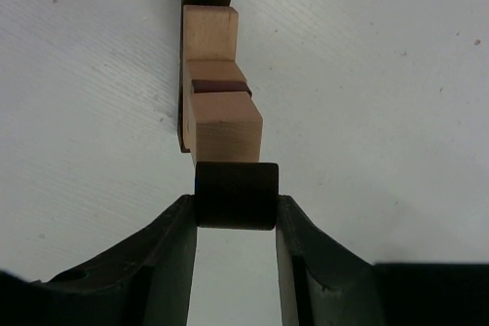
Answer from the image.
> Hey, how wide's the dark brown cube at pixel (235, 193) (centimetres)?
Probably around 3.2 cm.
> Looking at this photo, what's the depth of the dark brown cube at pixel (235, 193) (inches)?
The camera is 5.6 in from the dark brown cube at pixel (235, 193).
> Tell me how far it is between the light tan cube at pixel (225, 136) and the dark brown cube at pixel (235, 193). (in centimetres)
~3.1 cm
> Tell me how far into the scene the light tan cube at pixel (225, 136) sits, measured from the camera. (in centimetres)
About 16.4 cm from the camera.
